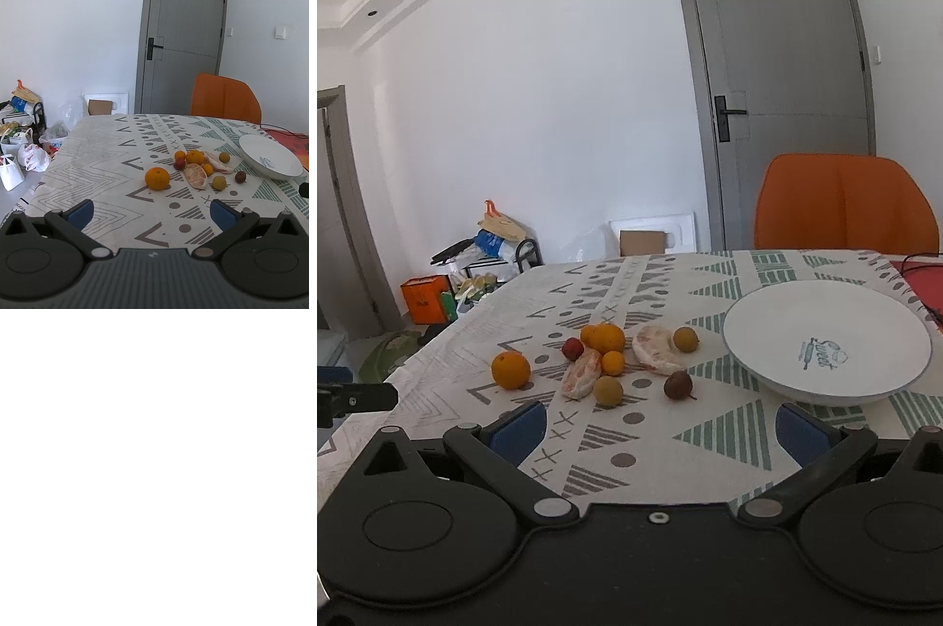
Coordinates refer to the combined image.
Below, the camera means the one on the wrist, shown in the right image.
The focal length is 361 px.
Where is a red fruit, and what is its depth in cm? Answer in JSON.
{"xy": [572, 348], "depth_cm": 38.6}
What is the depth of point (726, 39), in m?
1.32
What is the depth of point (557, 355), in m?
0.41
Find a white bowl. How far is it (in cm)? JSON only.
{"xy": [889, 313], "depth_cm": 33.2}
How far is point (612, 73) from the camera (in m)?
1.50
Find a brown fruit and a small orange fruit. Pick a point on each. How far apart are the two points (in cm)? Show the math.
Brown fruit: pixel (678, 385), depth ≈ 31.0 cm
Small orange fruit: pixel (614, 362), depth ≈ 35.5 cm
Difference in the image plane ≈ 6.3 cm
Depth difference = 35.5 - 31.0 = 4.5 cm
Straight-line distance = √(difference in the image plane² + depth difference²) = √(6.3² + 4.5²) = 7.7 cm
